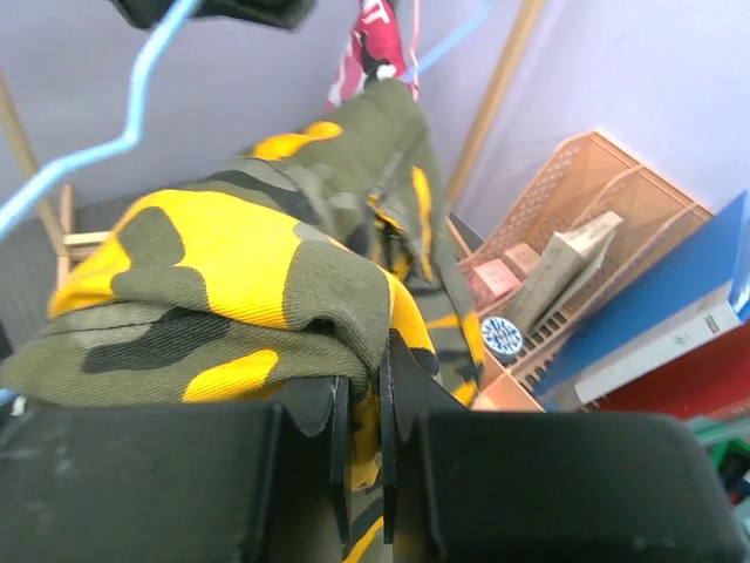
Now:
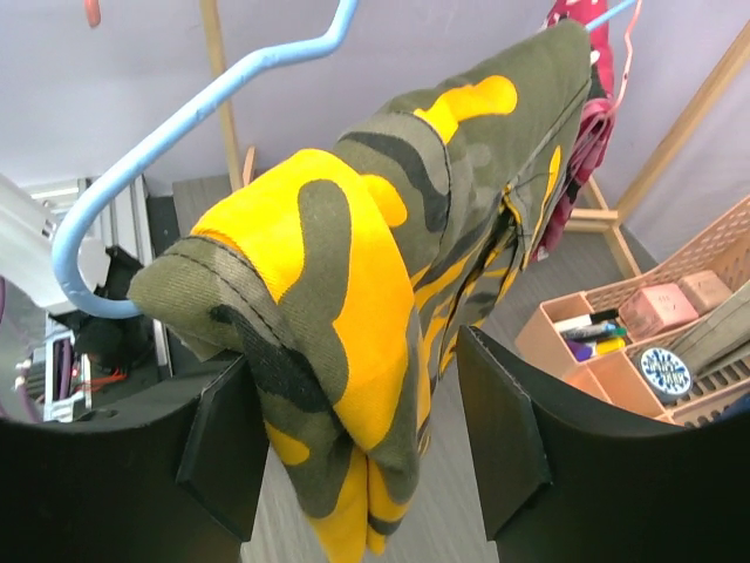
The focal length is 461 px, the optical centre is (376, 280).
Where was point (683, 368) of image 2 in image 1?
[515, 330]
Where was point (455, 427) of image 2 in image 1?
hidden
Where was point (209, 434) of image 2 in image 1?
on the gripper
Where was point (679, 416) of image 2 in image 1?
[519, 372]
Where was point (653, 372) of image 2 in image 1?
[492, 338]
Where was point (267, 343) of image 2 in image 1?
moved
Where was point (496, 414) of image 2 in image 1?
on the gripper
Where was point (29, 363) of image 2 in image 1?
out of view
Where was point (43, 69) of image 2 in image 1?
out of view
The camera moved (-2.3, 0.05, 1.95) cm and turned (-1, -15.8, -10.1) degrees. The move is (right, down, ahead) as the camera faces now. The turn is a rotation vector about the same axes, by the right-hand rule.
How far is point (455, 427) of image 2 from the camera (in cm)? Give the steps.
In image 1: hidden, so can't triangulate
Depth by eye: about 53.5 cm
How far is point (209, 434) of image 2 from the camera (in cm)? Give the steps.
In image 1: it moves with the camera, so can't triangulate
Depth by eye: about 8.5 cm
